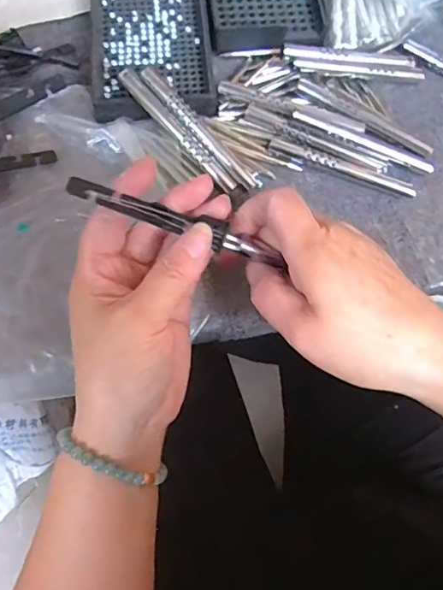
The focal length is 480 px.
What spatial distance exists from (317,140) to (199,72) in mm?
105

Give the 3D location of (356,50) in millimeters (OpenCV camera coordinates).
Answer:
(105, -190, 369)

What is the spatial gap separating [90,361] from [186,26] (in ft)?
0.932

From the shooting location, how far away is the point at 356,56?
0.367 m

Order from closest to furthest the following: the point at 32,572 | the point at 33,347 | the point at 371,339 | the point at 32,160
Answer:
the point at 371,339
the point at 32,572
the point at 33,347
the point at 32,160

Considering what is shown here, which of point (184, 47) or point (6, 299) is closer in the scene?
point (6, 299)

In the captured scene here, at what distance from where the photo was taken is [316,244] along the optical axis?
0.227 m

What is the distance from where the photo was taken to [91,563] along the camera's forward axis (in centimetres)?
23.6

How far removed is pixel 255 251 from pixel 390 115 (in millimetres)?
197

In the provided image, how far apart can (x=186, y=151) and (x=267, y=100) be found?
73mm

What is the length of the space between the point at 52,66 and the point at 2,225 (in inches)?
5.40

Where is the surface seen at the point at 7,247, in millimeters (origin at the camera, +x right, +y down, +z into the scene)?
(-147, -33, 330)

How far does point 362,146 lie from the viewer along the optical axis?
347 millimetres

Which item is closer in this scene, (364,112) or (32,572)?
(32,572)

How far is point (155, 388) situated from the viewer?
0.751 ft

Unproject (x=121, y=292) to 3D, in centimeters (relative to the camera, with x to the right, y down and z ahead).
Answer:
(-5.0, -0.1, 24.1)

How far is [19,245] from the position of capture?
0.332m

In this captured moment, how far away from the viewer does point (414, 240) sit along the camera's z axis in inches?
13.55

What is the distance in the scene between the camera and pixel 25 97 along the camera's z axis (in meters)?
0.359

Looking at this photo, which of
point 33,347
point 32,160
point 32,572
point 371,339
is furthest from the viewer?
point 32,160

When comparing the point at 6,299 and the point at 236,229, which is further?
the point at 6,299

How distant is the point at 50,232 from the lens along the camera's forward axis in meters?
0.340

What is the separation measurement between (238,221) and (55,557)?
0.191 m
